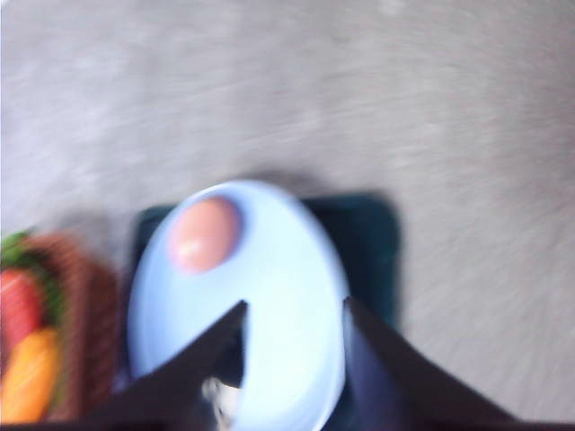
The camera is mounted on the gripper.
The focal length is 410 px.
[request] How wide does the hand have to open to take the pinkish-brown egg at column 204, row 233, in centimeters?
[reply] 6.3
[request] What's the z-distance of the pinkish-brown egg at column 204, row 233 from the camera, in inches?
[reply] 11.6
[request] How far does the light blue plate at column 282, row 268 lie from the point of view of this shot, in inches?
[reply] 11.6
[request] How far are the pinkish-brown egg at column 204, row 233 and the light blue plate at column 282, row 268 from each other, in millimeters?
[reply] 62
